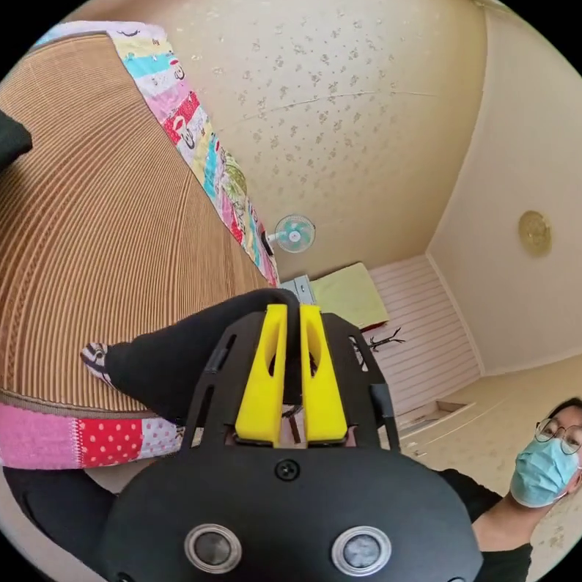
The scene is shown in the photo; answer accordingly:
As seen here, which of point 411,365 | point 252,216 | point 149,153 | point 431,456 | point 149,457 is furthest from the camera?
point 411,365

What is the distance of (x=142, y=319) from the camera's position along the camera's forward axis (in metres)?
0.417

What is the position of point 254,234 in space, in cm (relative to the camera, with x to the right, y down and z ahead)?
(-37.0, -57.6, 206.5)

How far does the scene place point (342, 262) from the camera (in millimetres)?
3721

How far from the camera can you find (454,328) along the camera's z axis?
3271mm

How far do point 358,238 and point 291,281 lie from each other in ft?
4.571

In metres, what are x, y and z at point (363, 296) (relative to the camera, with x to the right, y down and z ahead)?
(1.277, 0.081, 3.488)

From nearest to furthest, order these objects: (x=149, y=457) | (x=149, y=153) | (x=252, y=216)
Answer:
(x=149, y=457) → (x=149, y=153) → (x=252, y=216)

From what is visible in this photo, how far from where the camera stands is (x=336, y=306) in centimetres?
352.8

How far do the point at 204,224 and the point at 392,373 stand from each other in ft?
12.029

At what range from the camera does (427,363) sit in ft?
10.329

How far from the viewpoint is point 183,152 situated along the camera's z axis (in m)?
0.872

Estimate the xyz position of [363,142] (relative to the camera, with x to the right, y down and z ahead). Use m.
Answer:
(0.761, -1.631, 1.858)

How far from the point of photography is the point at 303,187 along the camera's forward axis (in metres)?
2.259

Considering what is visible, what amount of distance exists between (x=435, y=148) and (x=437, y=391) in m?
3.905

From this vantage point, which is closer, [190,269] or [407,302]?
[190,269]

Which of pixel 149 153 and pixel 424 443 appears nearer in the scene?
pixel 149 153

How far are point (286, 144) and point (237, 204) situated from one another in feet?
2.685

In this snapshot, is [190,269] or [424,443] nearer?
[190,269]

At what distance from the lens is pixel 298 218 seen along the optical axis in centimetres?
229.4

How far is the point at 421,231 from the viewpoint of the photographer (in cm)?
334.6

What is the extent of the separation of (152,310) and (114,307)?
0.386 ft

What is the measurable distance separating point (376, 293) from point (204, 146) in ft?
10.733
